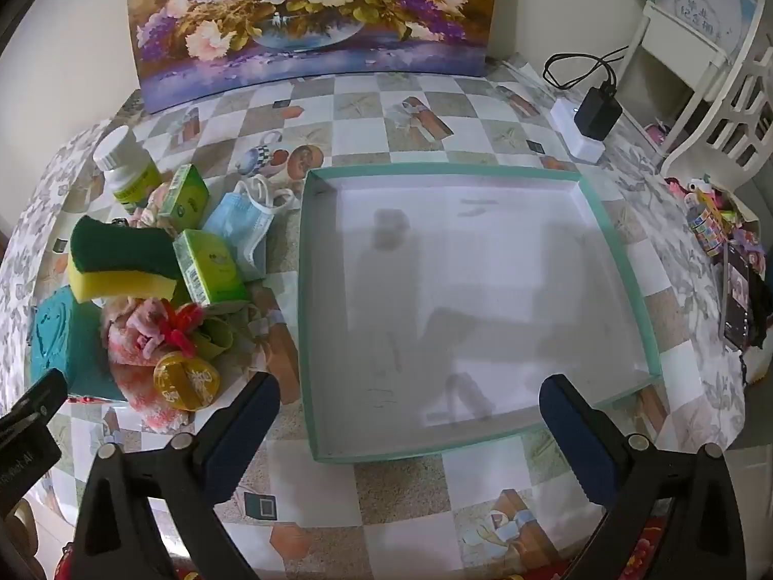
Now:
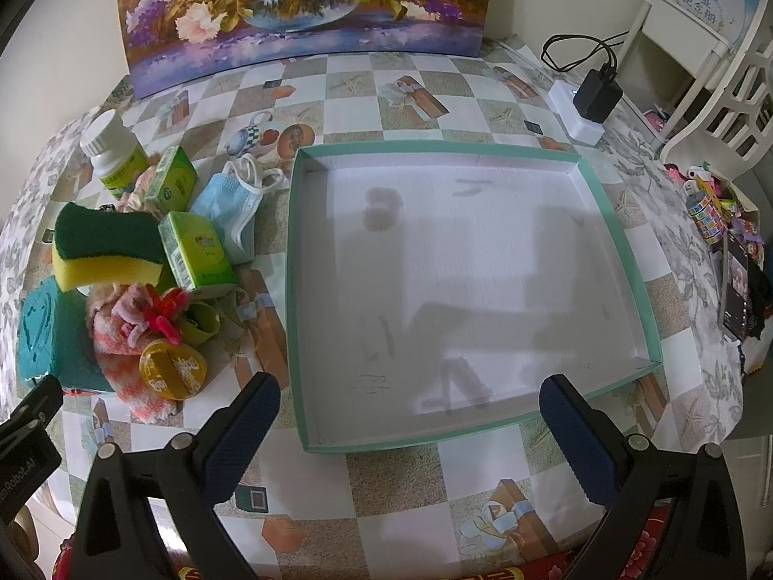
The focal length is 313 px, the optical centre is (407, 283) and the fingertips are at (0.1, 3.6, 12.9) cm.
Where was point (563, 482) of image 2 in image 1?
[565, 492]
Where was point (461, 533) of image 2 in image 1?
[464, 542]
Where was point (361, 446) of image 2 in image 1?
[368, 457]
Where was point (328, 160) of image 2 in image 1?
[337, 182]
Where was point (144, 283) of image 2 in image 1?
[159, 298]
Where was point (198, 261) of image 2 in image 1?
[212, 278]
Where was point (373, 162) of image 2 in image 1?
[380, 183]
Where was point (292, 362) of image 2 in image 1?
[303, 375]
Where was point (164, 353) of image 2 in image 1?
[179, 365]
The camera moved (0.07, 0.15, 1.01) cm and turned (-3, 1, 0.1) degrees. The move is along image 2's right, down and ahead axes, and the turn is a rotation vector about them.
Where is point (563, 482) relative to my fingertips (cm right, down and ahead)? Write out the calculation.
Same point in image 1: (565, 492)
Lens distortion: too large to triangulate
Depth by eye ≈ 18.1 cm
Right of the camera ≈ 12.0 cm
Down from the camera ≈ 15.2 cm
From the fingertips = (right, down, depth) - fingertips = (12.0, 15.2, 18.1) - (0.1, 3.6, 12.9) = (11.9, 11.6, 5.2) cm
Would the fingertips close on that exact spot? no
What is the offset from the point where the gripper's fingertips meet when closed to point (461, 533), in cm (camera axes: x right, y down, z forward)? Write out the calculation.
Same point in image 1: (464, 542)
Lens distortion: too large to triangulate
Depth by eye ≈ 16.1 cm
Right of the camera ≈ 3.7 cm
Down from the camera ≈ 17.2 cm
From the fingertips = (right, down, depth) - fingertips = (3.7, 17.2, 16.1) - (0.1, 3.6, 12.9) = (3.6, 13.6, 3.2) cm
Would the fingertips close on that exact spot? no
